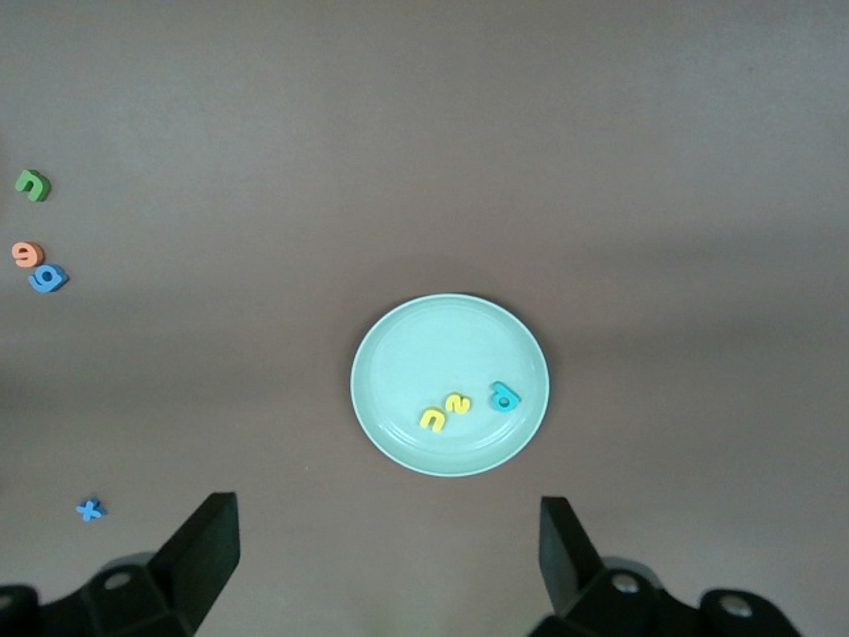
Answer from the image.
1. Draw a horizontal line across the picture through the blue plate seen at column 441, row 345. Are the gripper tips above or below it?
Below.
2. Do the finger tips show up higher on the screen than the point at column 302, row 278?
No.
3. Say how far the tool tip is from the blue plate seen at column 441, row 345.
0.361 meters.
